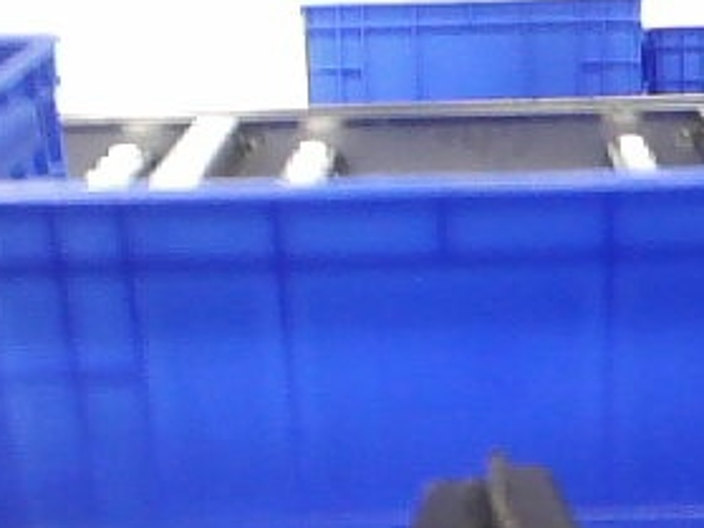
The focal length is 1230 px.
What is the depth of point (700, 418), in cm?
53.5
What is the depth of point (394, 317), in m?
0.522
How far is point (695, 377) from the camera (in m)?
0.529
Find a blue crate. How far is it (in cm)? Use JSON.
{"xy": [447, 49], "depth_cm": 149.0}
